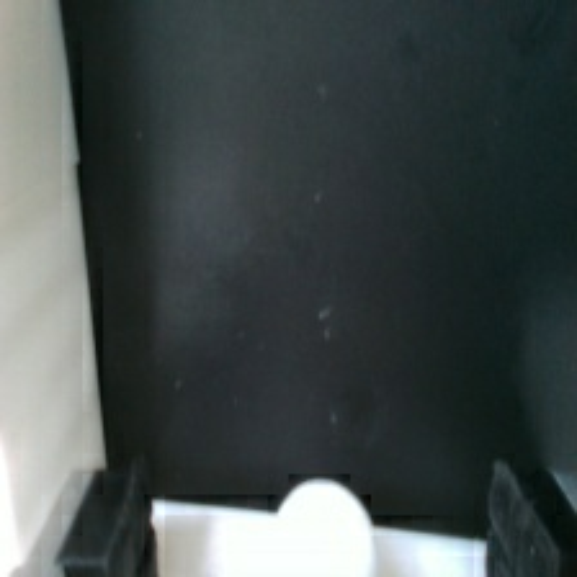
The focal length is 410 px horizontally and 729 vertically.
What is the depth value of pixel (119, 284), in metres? 0.097 m.
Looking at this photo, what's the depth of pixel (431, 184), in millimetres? 86 mm.
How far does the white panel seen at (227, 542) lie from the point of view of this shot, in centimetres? 9.7 cm.
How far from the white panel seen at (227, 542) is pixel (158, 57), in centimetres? 6.4 cm.
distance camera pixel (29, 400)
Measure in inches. 3.2 in.
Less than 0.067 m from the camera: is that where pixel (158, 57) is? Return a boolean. False
